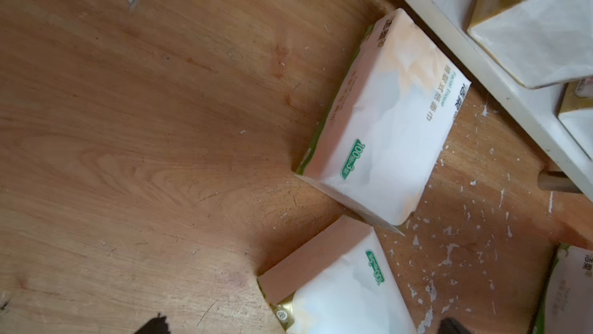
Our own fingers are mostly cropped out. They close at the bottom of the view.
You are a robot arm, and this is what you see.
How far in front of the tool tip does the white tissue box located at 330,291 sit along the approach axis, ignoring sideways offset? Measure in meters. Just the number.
0.068

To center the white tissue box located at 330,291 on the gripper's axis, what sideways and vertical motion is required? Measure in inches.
0.9 to the right, then 2.3 down

